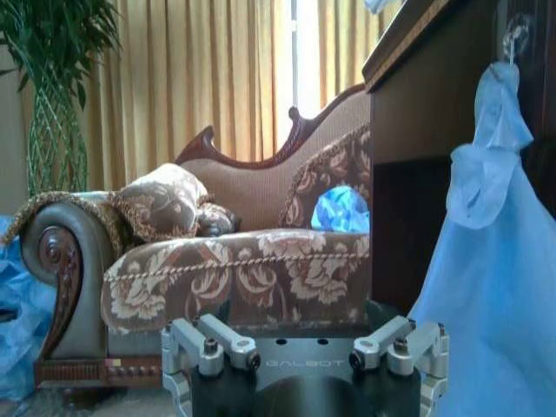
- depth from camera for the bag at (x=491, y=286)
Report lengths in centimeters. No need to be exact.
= 23
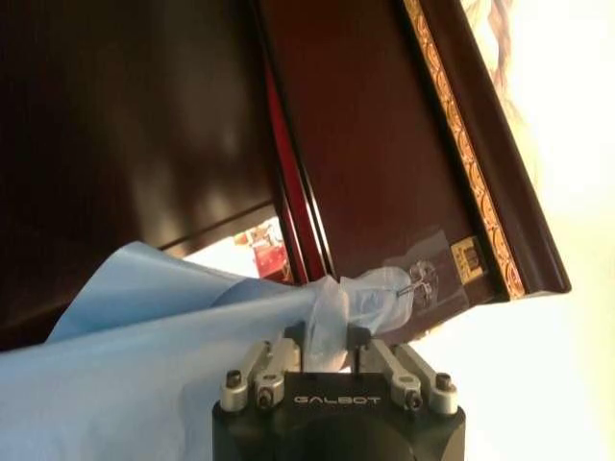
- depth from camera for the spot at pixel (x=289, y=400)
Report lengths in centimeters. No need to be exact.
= 13
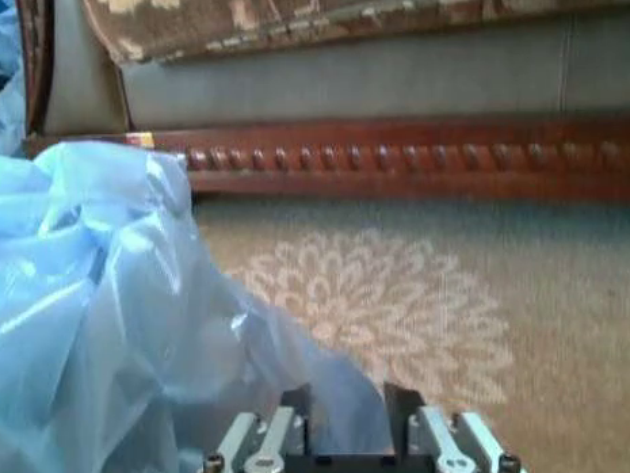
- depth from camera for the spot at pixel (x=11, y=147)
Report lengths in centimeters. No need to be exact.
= 100
